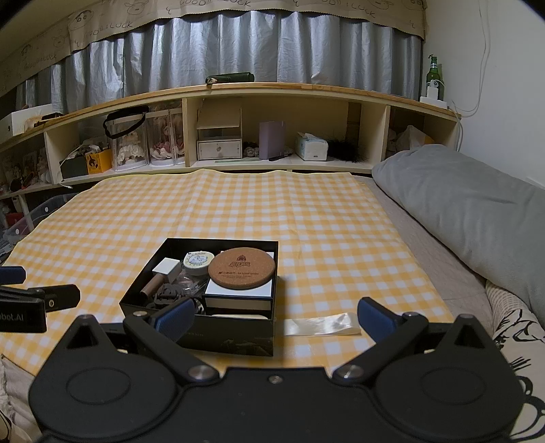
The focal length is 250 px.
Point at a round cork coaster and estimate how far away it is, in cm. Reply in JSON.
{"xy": [242, 268], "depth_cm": 36.1}
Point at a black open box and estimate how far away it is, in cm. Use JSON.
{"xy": [232, 336], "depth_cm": 27.6}
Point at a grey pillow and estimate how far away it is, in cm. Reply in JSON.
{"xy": [477, 211], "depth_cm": 43.2}
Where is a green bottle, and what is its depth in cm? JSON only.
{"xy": [434, 77], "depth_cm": 78.2}
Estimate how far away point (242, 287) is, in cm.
32.9
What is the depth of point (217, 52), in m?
0.89
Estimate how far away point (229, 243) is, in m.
0.42
